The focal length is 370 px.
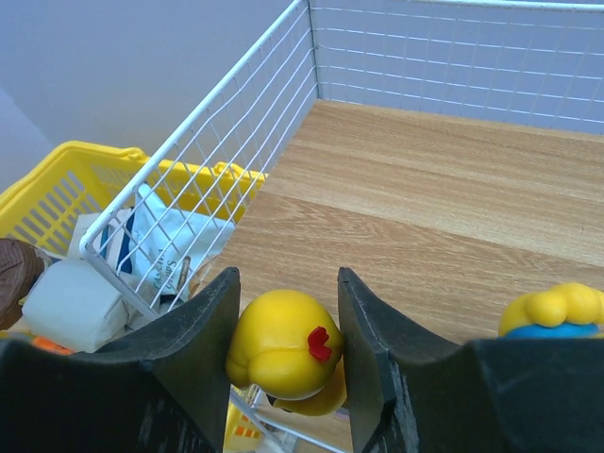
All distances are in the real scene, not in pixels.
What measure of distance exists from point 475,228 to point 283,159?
0.382ft

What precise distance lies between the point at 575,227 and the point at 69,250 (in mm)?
647

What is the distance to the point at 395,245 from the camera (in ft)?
0.595

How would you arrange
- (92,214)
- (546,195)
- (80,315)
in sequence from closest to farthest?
(546,195) < (80,315) < (92,214)

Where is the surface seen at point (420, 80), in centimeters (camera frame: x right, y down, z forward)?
(7.3, -9.3, 23.1)

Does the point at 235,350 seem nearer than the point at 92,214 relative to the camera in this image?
Yes

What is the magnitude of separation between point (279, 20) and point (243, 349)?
0.566 ft

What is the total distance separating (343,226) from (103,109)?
1.689 feet

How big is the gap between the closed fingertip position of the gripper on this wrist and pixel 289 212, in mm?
60

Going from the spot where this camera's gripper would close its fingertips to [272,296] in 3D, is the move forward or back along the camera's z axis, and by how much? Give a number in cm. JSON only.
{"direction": "back", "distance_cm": 2.8}

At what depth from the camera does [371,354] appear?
0.072m

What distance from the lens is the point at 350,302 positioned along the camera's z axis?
106mm

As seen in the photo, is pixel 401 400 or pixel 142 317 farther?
pixel 142 317

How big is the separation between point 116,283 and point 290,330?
0.248 ft

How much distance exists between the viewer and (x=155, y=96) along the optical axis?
0.505m

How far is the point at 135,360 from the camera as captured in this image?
0.195 ft

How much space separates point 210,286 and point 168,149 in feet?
0.186

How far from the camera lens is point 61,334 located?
1.357 ft

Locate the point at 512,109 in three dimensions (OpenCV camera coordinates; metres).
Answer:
(0.126, -0.072, 0.222)

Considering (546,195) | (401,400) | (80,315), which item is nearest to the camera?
(401,400)

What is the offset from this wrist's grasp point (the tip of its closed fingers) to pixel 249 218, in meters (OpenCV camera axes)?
(-0.024, -0.025, 0.054)

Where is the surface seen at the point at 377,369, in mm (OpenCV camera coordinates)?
(13, 25, 66)

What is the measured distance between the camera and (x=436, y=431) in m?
0.047

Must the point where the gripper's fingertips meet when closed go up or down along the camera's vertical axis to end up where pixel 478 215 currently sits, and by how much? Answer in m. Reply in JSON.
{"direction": "up", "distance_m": 0.026}

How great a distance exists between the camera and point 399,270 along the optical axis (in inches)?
6.80

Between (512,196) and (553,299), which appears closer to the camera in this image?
(553,299)

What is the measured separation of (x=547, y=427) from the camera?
0.030 meters
